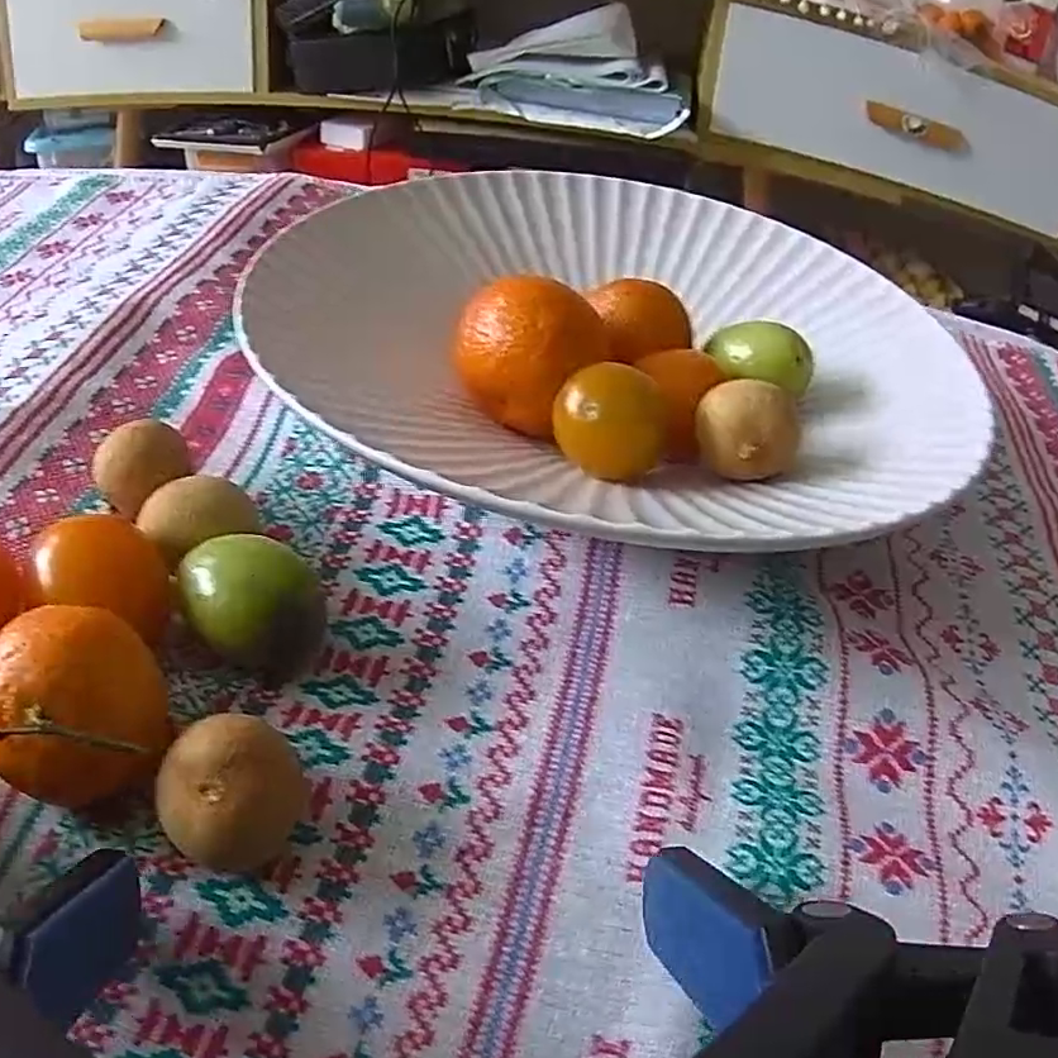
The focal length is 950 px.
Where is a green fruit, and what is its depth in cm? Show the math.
Pixel: (255, 603)
Opposite edges: (180, 565), (324, 635)
Apparent size = √((324 − 180)² + (635 − 565)²) = 160 px
True size ≈ 3.4 cm
Depth = focal length × true size / apparent size = 950 × 3.4 / 160 = 20.2 cm
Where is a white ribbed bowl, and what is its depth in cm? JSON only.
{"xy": [352, 300], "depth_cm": 26.5}
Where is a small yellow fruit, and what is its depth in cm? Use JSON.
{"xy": [747, 420], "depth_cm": 20.9}
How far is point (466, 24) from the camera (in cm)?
100.3
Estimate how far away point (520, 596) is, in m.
0.217
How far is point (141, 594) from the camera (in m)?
0.193
